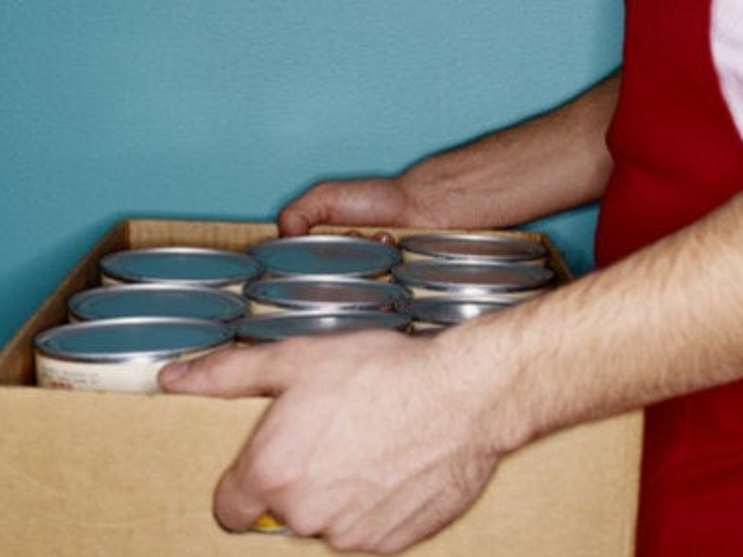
What would a ruler say the can rim @ (131, 354) is, lengthwise?
a. 7.5 cm b. 5.1 cm
-> a
For the log: distance between the can rim @ (131, 354) and the canned good @ (121, 351), in centimetres?
-> 1.4 cm
